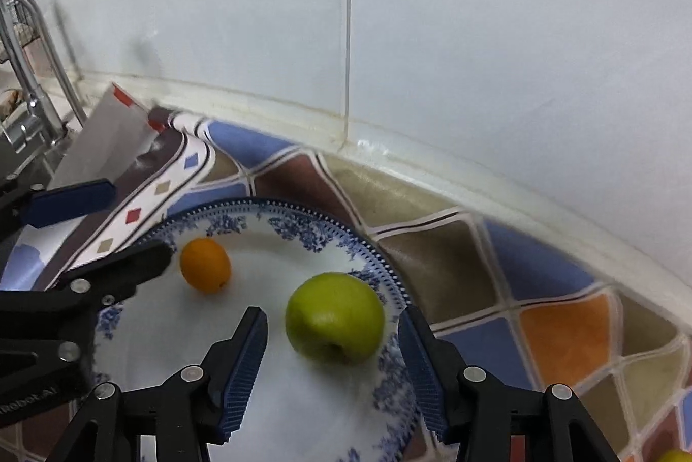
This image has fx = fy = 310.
Question: Teleop here, how wide is the green apple located at (335, 316) so I can set the jaws in cm? Roughly is fine.
Answer: 5 cm

Question: Please determine how far apart the plate located at (321, 438) and the green apple located at (335, 316) are. (Unit: cm) Roughly is fine.
Answer: 7 cm

